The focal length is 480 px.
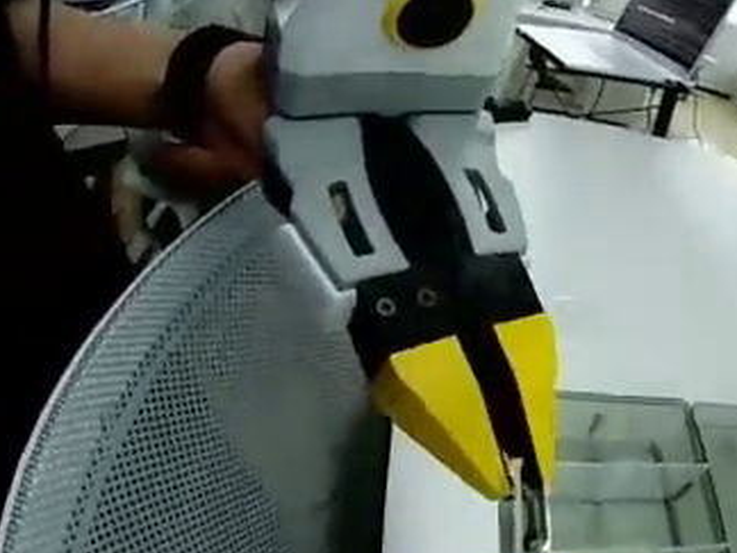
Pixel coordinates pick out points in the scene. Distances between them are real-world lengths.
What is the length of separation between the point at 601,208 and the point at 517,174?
117 mm

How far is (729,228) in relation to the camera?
514 millimetres

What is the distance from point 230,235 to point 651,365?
0.334 m

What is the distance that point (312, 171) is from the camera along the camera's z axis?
137mm

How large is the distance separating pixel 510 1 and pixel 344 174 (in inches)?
2.87

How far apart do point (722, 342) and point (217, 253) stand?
0.426m

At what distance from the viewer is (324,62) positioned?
0.130m

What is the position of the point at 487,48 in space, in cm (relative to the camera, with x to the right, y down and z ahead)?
(3.4, -7.5, 14.1)

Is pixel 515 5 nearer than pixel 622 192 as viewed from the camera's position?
Yes

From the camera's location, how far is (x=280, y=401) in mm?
267

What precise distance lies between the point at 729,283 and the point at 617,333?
19.4cm

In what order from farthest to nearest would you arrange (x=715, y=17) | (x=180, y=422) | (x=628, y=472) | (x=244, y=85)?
(x=715, y=17)
(x=628, y=472)
(x=180, y=422)
(x=244, y=85)

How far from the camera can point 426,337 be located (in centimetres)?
12.2

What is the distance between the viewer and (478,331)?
0.135 meters

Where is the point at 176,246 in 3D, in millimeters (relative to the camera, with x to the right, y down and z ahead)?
(-97, -17, 227)

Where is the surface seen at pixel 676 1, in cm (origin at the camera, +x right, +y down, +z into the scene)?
(56.8, -60.9, 72.8)

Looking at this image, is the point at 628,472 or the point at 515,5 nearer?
the point at 515,5

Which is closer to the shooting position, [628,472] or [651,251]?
[628,472]

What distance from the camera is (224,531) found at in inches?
8.09

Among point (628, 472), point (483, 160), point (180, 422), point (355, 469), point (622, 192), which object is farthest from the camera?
point (622, 192)

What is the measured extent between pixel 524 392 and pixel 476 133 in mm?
94

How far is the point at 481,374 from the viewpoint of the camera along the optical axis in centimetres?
13.6

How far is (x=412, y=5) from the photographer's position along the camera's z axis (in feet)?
0.398
